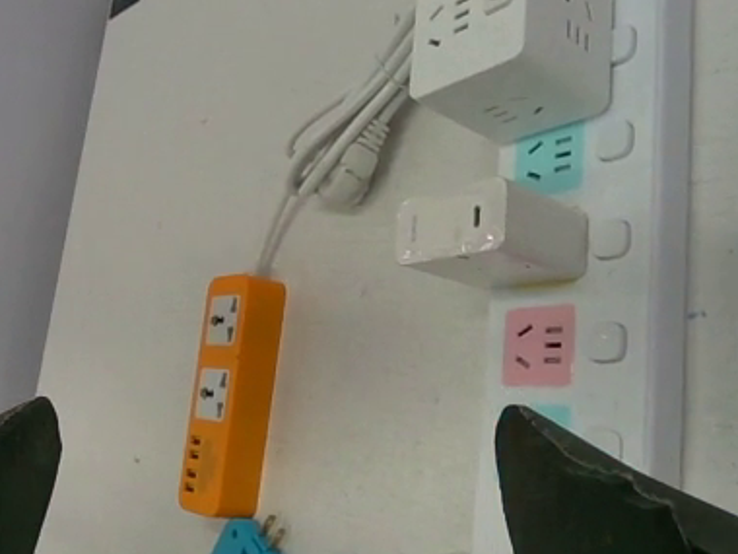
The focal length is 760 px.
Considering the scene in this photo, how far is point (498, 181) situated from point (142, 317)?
444 millimetres

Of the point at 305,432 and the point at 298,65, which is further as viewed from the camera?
the point at 298,65

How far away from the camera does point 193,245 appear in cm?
61.4

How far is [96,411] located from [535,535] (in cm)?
62.9

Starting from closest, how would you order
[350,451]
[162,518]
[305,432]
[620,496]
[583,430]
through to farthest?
1. [620,496]
2. [583,430]
3. [350,451]
4. [305,432]
5. [162,518]

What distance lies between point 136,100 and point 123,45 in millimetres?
97

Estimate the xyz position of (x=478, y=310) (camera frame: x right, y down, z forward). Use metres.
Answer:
(0.055, 0.017, 0.392)

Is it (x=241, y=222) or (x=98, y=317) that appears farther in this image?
(x=98, y=317)

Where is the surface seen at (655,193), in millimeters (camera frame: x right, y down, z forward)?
(111, -32, 308)

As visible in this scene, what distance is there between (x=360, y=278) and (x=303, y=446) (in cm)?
10.8

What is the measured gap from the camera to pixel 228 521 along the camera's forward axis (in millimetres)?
502

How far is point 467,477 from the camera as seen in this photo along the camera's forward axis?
371 millimetres

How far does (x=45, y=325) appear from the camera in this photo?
85.2cm

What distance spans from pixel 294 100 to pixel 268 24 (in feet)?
0.30

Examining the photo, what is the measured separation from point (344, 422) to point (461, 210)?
0.615 ft

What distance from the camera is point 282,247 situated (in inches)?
20.70

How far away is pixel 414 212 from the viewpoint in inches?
12.48

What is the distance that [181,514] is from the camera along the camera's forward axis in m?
0.54

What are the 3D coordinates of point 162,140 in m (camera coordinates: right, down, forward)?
(-0.190, -0.125, 0.697)

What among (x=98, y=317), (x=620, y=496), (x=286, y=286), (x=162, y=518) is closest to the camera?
(x=620, y=496)

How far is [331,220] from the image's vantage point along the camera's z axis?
49.3 centimetres

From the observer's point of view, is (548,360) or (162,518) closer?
(548,360)

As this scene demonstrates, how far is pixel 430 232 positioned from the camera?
308 mm
